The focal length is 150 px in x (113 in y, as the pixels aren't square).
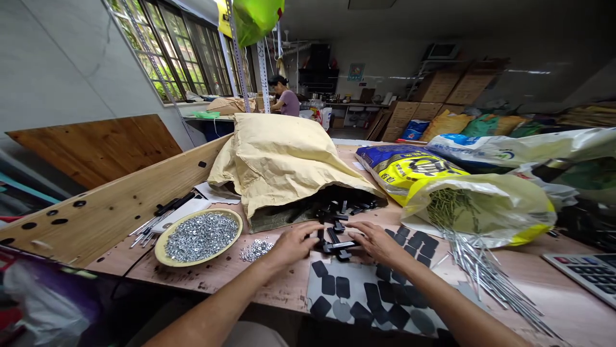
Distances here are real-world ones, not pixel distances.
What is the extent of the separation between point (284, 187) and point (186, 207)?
0.309m

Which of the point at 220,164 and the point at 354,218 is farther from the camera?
the point at 220,164

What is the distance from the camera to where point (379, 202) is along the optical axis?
0.512 metres

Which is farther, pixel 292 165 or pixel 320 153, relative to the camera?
pixel 320 153

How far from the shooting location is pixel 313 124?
715 millimetres

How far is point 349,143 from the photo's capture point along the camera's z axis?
109.7 cm

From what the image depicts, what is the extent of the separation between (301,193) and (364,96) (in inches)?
151.18

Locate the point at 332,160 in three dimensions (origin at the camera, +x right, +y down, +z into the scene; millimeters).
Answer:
(117, -56, 564)

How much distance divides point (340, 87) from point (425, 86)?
174.5 centimetres

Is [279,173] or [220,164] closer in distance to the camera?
[279,173]

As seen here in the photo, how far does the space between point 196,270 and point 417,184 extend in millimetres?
603

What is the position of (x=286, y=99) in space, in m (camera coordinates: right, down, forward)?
(-0.157, -1.059, 1.681)

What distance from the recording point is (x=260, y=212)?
0.480m

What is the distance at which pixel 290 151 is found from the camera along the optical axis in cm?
55.7

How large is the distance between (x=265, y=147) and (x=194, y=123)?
1784 millimetres

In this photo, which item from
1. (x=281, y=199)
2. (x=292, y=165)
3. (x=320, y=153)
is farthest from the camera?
(x=320, y=153)

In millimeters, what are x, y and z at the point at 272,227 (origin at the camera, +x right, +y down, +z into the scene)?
(-80, 210, 434)

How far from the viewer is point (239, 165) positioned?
22.65 inches

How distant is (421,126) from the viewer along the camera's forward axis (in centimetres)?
207.2

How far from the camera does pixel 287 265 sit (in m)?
0.271

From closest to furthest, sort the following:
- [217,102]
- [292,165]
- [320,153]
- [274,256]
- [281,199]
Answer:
[274,256], [281,199], [292,165], [320,153], [217,102]

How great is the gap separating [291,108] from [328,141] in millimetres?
1397

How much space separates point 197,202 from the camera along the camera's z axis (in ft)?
1.606
